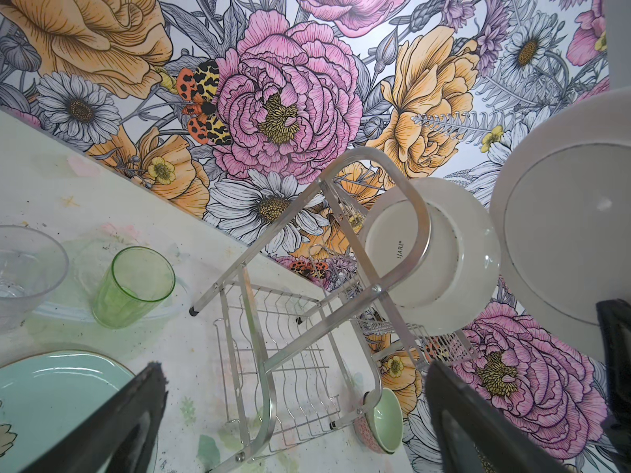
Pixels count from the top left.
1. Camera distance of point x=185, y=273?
Estimated at 51.7 centimeters.
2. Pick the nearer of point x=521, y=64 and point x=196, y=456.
Closer: point x=196, y=456
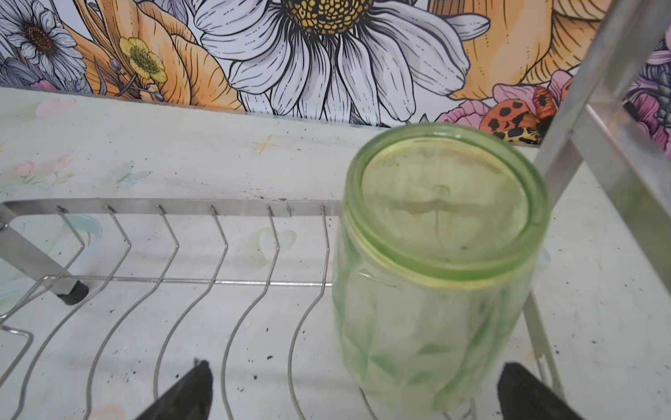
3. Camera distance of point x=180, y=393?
Estimated at 8.0 centimeters.
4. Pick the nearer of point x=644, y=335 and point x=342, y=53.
Closer: point x=644, y=335
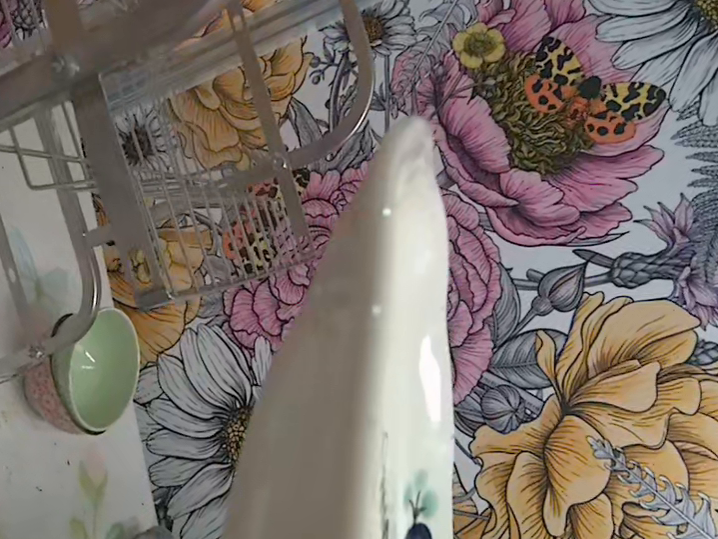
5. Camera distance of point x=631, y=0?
Estimated at 89.2 centimeters.
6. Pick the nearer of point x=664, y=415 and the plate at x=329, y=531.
Closer: the plate at x=329, y=531
